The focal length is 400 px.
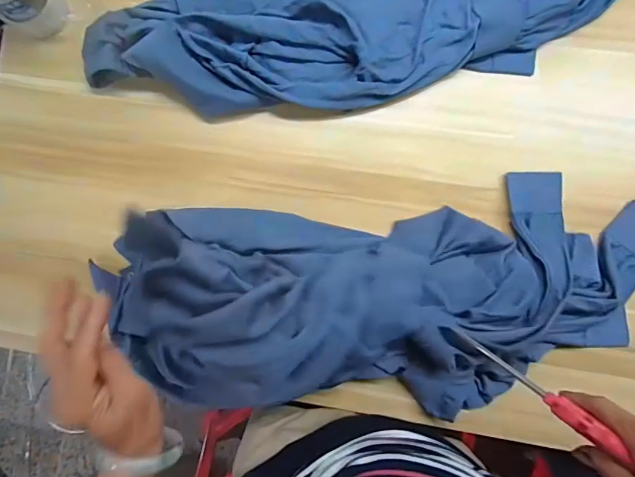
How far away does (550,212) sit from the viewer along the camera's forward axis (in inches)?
22.63

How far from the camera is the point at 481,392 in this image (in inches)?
22.55

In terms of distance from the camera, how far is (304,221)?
0.561 meters

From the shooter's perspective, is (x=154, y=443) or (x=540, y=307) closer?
(x=154, y=443)

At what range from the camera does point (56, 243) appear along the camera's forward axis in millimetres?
600

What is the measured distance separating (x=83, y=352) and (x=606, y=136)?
2.162 ft

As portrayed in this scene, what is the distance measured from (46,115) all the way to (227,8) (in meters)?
0.321

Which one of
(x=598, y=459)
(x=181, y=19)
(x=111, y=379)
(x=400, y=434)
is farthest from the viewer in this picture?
(x=181, y=19)

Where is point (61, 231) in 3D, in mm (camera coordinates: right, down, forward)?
(-406, -11, 596)

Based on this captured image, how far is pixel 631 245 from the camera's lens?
58.1 centimetres

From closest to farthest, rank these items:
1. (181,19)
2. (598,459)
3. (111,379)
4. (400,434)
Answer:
(111,379)
(598,459)
(400,434)
(181,19)

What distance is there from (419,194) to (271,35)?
0.297 m

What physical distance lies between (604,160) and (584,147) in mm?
31

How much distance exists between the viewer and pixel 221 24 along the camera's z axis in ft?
1.718

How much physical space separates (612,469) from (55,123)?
0.756m

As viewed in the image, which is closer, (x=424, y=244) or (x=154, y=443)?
(x=154, y=443)

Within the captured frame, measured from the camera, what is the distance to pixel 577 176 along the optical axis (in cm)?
58.6

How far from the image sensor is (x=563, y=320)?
1.885 ft

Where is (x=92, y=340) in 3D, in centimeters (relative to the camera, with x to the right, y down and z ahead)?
(-16.7, 7.5, 28.4)

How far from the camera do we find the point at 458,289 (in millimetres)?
537

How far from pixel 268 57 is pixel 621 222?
1.725ft

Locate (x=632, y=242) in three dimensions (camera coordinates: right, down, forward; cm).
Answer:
(41.4, 0.3, 57.9)
